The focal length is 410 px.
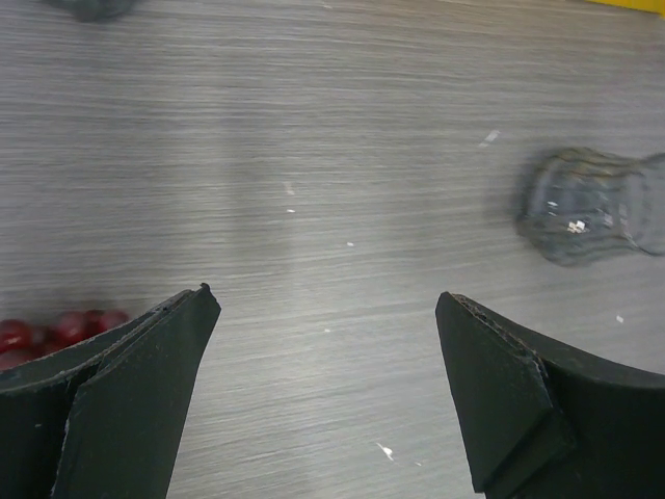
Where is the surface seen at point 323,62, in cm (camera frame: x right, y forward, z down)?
(-0.8, 31.9, -14.8)

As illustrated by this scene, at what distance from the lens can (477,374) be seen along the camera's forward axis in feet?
0.365

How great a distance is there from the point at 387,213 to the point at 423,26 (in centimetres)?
15.9

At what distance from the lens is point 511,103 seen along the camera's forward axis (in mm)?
366

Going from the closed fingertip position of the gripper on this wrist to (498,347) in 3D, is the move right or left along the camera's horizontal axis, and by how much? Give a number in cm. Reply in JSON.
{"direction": "right", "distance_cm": 4.3}

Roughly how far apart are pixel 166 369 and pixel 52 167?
23.7 cm

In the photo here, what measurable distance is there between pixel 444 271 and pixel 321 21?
22.9 cm

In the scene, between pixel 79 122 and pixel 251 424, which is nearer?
pixel 79 122

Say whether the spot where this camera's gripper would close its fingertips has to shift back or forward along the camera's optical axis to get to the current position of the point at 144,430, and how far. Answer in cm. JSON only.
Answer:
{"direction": "back", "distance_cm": 5.1}

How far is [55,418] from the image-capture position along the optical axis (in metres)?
0.066

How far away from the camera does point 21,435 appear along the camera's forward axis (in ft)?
0.192

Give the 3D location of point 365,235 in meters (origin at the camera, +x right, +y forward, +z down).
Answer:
(0.026, 0.339, -0.013)

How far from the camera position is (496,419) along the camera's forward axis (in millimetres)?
100

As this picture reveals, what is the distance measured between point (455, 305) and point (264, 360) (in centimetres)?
22.6

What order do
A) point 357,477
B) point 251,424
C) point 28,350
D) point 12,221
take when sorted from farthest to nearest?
point 357,477, point 251,424, point 12,221, point 28,350

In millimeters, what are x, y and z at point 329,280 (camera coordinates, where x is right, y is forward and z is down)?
(-3, 334, 23)

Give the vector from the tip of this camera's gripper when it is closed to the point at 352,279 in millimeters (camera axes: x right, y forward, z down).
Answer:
(19, 189, 5)

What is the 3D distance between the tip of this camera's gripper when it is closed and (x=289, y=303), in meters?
0.181

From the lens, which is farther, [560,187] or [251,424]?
[560,187]

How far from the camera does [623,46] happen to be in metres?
0.395

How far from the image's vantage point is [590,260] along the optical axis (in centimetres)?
37.6

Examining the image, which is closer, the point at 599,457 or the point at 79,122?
the point at 599,457

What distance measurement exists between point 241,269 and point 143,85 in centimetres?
14.9

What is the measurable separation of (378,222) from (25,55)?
0.897ft

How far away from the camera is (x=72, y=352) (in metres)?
0.088

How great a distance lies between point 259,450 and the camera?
32.9cm

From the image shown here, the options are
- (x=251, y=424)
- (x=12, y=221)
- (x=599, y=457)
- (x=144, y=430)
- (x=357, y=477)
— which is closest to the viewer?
(x=599, y=457)
